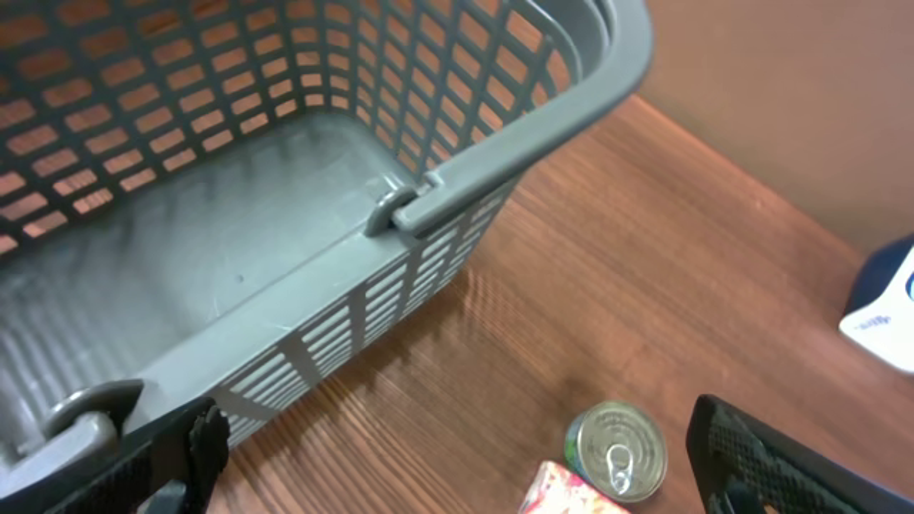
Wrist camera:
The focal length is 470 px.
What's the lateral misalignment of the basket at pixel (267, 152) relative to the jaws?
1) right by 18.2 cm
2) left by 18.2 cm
2
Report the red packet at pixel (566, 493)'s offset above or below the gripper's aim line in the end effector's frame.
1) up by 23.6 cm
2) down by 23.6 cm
2
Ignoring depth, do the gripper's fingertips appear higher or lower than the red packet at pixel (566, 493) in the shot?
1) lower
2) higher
2
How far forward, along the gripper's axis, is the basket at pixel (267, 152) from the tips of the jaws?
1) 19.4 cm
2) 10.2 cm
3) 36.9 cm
3
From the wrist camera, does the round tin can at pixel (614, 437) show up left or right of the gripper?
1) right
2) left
1
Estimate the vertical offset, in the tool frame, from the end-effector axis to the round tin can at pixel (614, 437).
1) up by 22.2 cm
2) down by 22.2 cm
2
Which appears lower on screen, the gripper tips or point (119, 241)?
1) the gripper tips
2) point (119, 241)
1
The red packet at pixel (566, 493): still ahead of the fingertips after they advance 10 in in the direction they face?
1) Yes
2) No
2
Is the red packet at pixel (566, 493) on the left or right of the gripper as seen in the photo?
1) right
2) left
1
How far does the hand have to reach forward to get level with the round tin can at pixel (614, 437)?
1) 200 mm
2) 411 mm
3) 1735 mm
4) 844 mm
1
